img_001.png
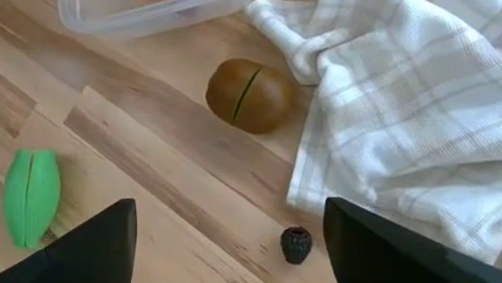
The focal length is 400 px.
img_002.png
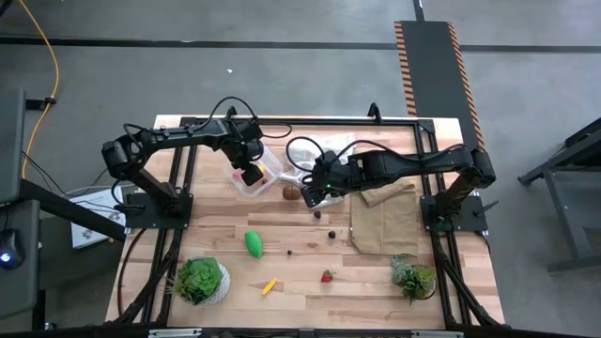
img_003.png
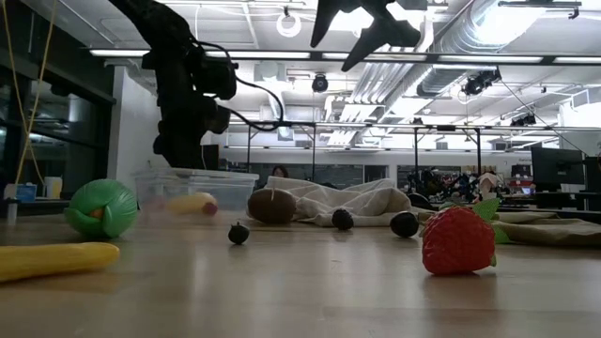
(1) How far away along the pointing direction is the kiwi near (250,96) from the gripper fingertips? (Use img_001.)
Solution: About 18.6 cm
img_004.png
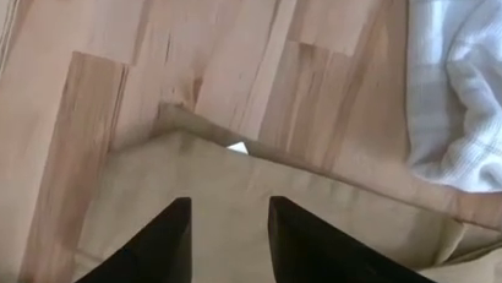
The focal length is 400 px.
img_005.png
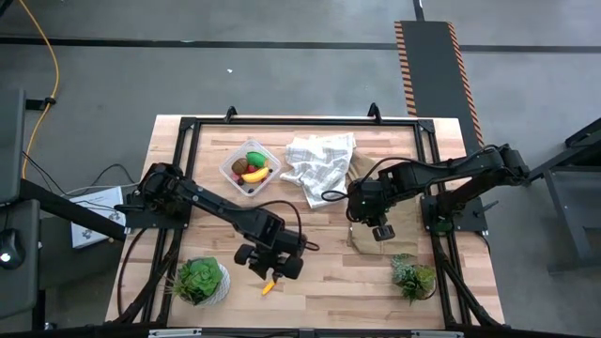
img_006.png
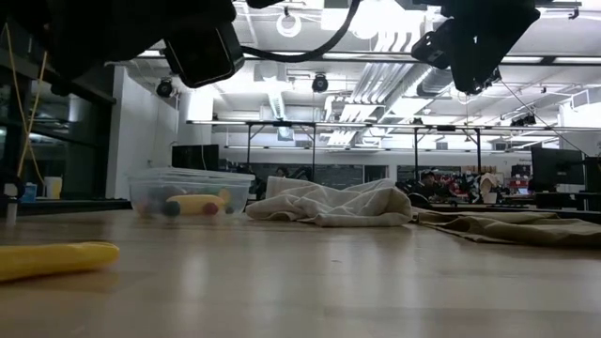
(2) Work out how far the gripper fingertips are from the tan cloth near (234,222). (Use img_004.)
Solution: About 14.7 cm
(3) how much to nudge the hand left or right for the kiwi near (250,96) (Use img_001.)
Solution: Right by 2.7 cm
